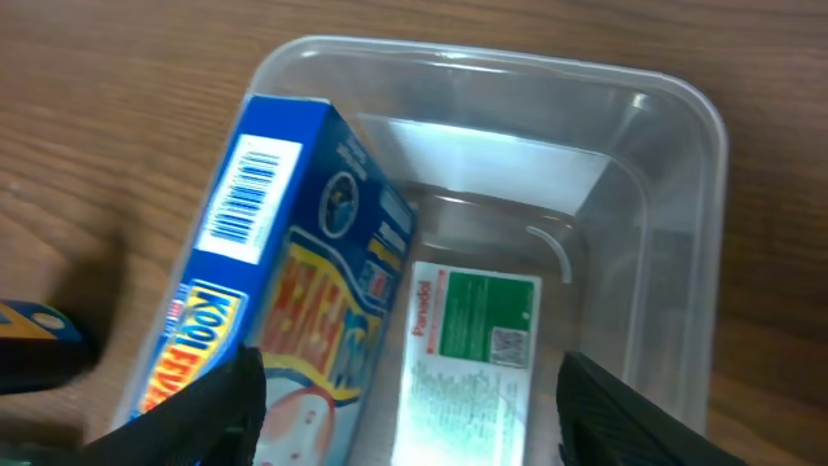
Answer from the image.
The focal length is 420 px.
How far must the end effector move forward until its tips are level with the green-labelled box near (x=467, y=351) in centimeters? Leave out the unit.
5.8
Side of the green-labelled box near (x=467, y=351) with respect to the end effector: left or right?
right
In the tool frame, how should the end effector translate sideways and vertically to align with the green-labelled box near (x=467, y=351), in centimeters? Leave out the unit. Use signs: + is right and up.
2.2, -3.9
